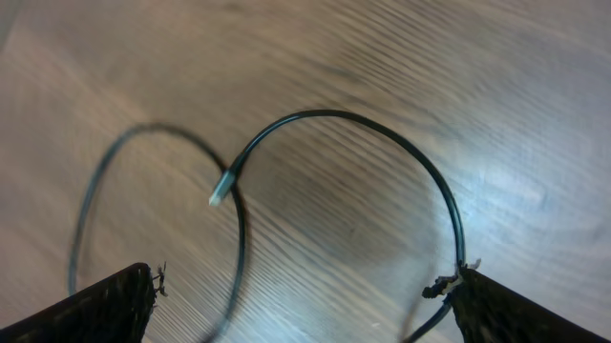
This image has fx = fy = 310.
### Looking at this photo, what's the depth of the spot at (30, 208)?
12.3in

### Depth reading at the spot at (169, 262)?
10.8in

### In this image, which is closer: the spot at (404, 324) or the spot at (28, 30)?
the spot at (404, 324)

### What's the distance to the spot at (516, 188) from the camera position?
8.2in

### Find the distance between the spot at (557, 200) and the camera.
8.0in

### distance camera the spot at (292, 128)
9.6in

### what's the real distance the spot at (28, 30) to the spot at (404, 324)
17.2in

